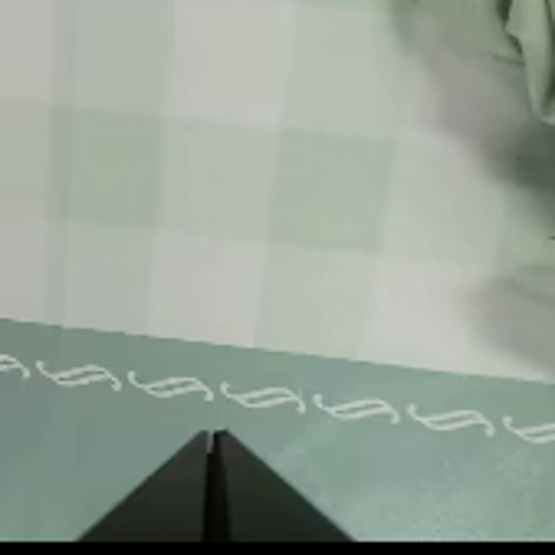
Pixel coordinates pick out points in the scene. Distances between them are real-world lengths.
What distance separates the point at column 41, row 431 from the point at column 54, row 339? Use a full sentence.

A string stretched from the point at column 41, row 431 to the point at column 54, row 339 would measure 4.2 cm.

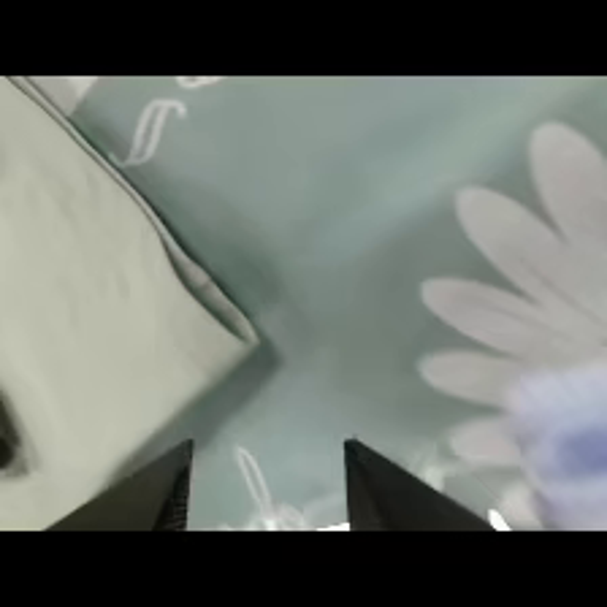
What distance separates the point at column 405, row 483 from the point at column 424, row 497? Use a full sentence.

A string stretched from the point at column 405, row 483 to the point at column 424, row 497 would measure 0.9 cm.

